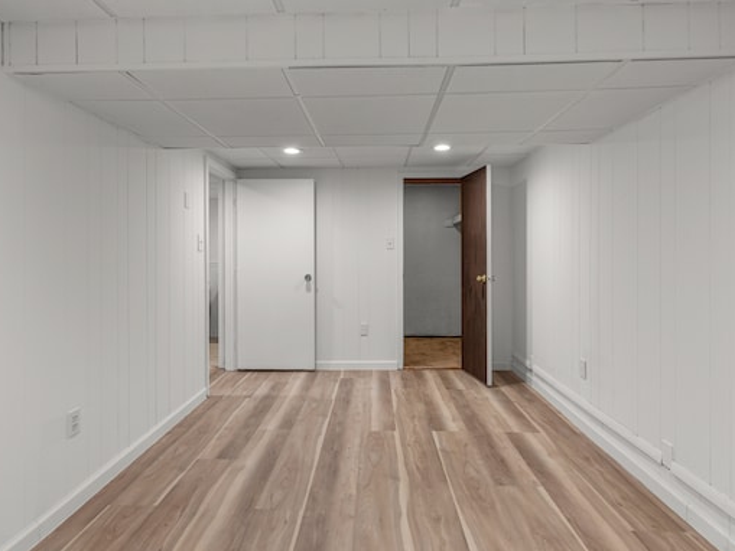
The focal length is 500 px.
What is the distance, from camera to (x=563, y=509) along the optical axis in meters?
2.33

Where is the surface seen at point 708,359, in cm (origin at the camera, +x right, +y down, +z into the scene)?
(140, 35, 213)

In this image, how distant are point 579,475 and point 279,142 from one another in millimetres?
2508

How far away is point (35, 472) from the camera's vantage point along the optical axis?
1.99 metres

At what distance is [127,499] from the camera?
2.37 m

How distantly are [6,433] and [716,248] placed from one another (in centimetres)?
283

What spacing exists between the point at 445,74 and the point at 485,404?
2777mm

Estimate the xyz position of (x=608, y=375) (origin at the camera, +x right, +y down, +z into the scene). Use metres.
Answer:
(1.42, 0.59, 3.04)

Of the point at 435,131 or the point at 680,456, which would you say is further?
the point at 435,131

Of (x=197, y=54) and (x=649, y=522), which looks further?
(x=649, y=522)

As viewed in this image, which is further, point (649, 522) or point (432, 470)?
point (432, 470)

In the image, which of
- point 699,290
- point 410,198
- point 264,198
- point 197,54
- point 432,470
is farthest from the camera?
point 410,198

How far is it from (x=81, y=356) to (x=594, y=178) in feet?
10.0

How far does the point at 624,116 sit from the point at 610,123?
139 millimetres

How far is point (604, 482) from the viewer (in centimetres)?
262

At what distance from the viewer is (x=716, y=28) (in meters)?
1.77

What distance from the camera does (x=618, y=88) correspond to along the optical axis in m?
2.15

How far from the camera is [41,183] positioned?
2.00 metres

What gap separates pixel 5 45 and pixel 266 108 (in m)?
1.02

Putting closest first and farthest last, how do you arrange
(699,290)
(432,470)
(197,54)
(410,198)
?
1. (197,54)
2. (699,290)
3. (432,470)
4. (410,198)

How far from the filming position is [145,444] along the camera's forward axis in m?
2.96

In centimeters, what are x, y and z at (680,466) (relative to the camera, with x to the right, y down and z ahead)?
(139, 85, 230)

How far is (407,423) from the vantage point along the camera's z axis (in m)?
3.51
